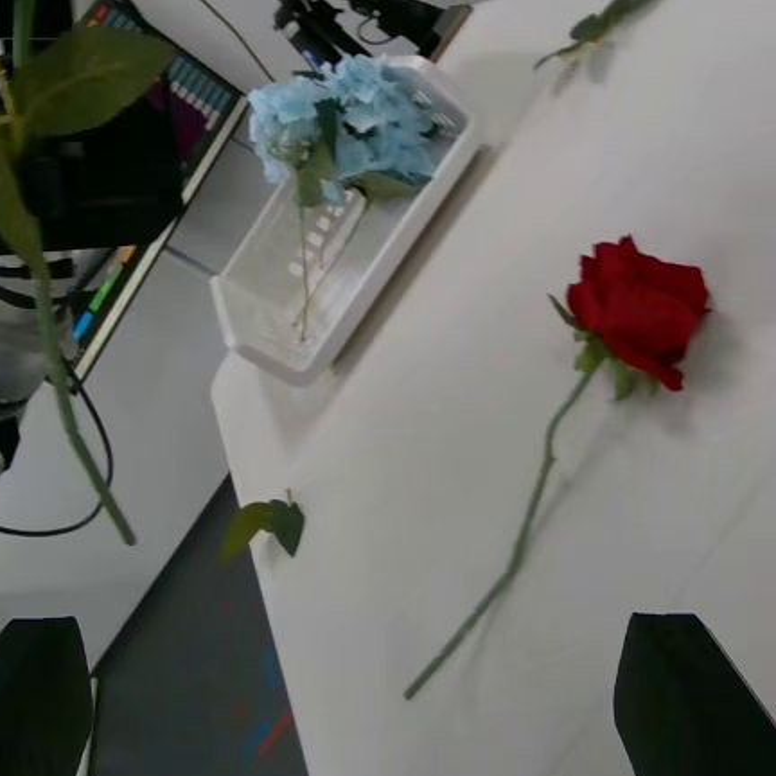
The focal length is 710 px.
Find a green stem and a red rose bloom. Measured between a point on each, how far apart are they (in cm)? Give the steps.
Green stem: pixel (520, 550), depth ~ 43.3 cm
Red rose bloom: pixel (649, 315), depth ~ 38.5 cm
Difference in the image plane ~ 15.8 cm
Depth difference = 43.3 - 38.5 = 4.8 cm
Straight-line distance = sqrt(difference in the image plane**2 + depth difference**2) = sqrt(15.8**2 + 4.8**2) = 16.5 cm
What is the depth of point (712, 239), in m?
0.43
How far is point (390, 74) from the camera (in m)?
0.80
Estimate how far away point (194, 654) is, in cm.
238.1
